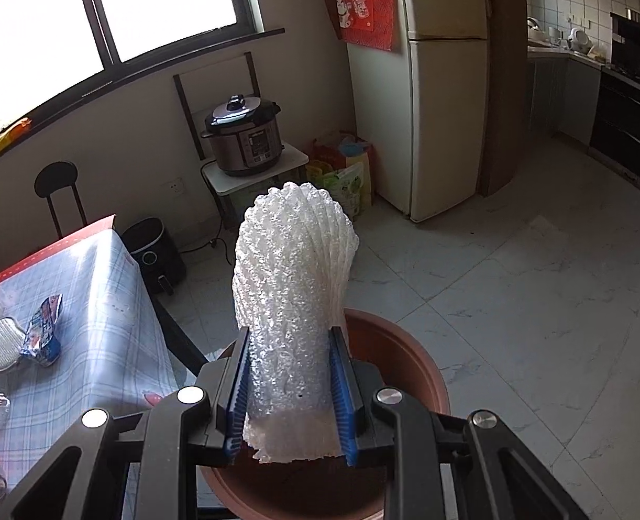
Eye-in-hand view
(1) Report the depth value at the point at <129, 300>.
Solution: approximately 0.40 meters
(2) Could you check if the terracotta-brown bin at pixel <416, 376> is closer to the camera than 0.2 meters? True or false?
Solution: false
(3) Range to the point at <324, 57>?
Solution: approximately 1.38 meters
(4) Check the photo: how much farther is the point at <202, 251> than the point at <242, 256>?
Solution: approximately 1.42 meters
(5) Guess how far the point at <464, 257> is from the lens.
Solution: approximately 1.34 meters
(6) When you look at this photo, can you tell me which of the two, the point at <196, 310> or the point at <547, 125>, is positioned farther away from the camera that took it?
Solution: the point at <547, 125>
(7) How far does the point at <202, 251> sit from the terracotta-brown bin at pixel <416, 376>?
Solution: approximately 1.43 meters
